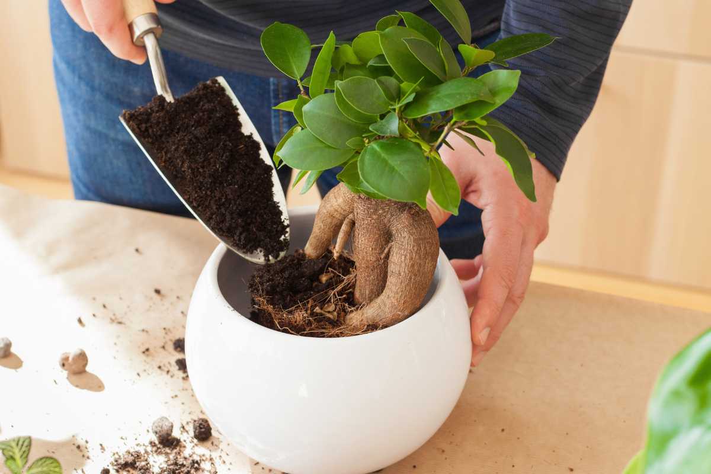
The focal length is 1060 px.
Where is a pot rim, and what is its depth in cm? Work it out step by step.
Pixel: (340, 339)
Edges: (210, 291), (441, 303)
Size in the image = √((441 - 210)² + (303 - 291)²) = 231 px
Real size ≈ 17.0 cm
Depth = focal length · real size / size in the image = 1060 · 17.0 / 231 = 78.0 cm
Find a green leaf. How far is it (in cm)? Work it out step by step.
Pixel: (447, 96)
Edges: (403, 109), (486, 86)
Size in the image = √((486 - 403)² + (109 - 86)²) = 86 px
Real size ≈ 5.4 cm
Depth = focal length · real size / size in the image = 1060 · 5.4 / 86 = 66.6 cm
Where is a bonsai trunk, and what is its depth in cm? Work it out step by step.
Pixel: (380, 252)
Edges: (335, 188), (416, 308)
Size in the image = √((416 - 335)² + (308 - 188)²) = 145 px
Real size ≈ 10.7 cm
Depth = focal length · real size / size in the image = 1060 · 10.7 / 145 = 78.2 cm
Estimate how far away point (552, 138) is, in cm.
93.9
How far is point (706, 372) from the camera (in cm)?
51.5
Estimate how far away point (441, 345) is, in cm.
76.8
